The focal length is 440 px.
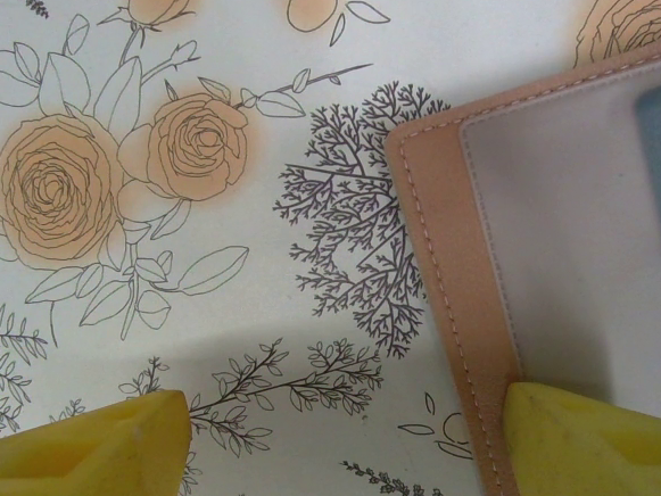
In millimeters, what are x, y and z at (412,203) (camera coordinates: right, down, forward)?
(18, -10, 94)

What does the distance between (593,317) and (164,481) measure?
0.090 meters

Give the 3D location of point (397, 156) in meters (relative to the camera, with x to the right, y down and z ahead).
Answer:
(0.014, -0.020, 0.094)

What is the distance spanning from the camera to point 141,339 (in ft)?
0.371

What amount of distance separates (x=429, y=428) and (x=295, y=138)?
73 millimetres

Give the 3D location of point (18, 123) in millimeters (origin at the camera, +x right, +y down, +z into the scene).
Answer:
(-83, -33, 118)

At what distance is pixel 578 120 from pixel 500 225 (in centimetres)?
2.6

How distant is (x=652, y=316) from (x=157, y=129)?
11.8 centimetres

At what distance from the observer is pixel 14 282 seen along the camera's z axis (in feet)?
0.393

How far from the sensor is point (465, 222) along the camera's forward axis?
9.2 cm

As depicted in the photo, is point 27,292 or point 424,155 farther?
point 27,292

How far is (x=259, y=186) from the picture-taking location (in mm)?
106

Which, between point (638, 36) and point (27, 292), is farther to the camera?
point (27, 292)

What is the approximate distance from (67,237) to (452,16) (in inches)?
4.28

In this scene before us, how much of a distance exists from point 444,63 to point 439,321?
0.057m

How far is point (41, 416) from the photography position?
11.9cm

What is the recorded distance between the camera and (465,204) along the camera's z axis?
0.091m

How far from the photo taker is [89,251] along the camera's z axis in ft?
0.378

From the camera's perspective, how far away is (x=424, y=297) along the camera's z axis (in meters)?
0.099

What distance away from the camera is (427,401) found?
9.9 cm
